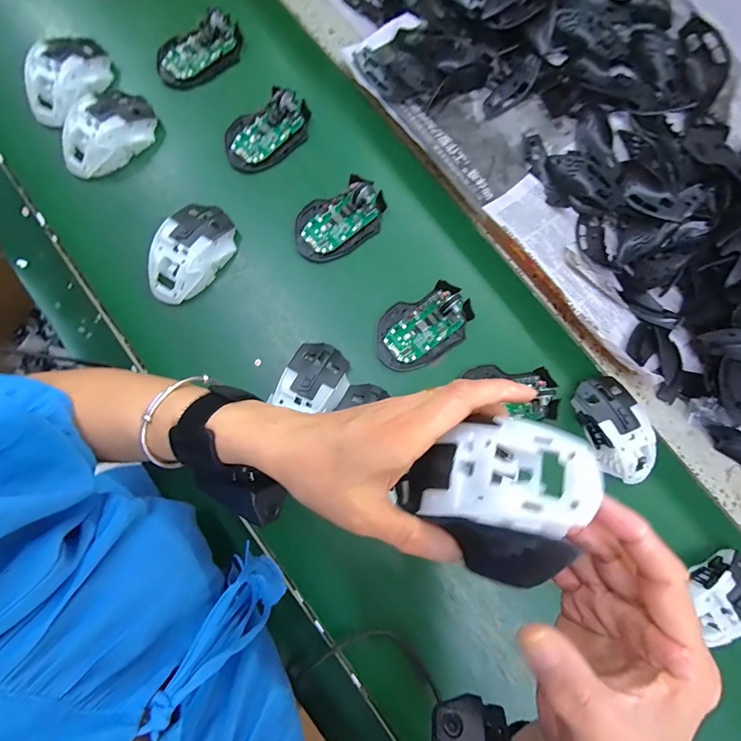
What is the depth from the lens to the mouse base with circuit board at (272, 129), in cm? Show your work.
Edge pixels: (231, 165), (304, 101)
Actual size across the line of sight ≈ 11.8 cm
Size in pixels = √((304 - 231)² + (165 - 101)²) = 97 px
Focal length ≈ 370 px
Depth = focal length × actual size / size in pixels = 370 × 11.8 / 97 = 45.0 cm
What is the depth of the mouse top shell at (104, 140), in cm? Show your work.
Edge pixels: (61, 134), (156, 134)
Actual size across the line of sight ≈ 11.1 cm
Size in pixels = 156 - 61 = 95 px
Depth = focal length × actual size / size in pixels = 370 × 11.1 / 95 = 43.2 cm
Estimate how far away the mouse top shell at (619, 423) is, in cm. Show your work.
Edge pixels: (590, 377), (641, 482)
Actual size across the line of sight ≈ 12.5 cm
Size in pixels = √((641 - 590)² + (482 - 377)²) = 117 px
Depth = focal length × actual size / size in pixels = 370 × 12.5 / 117 = 39.5 cm
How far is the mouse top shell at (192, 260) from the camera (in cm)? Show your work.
Edge pixels: (189, 204), (189, 300)
Actual size across the line of sight ≈ 10.6 cm
Size in pixels = 300 - 204 = 96 px
Depth = focal length × actual size / size in pixels = 370 × 10.6 / 96 = 40.9 cm
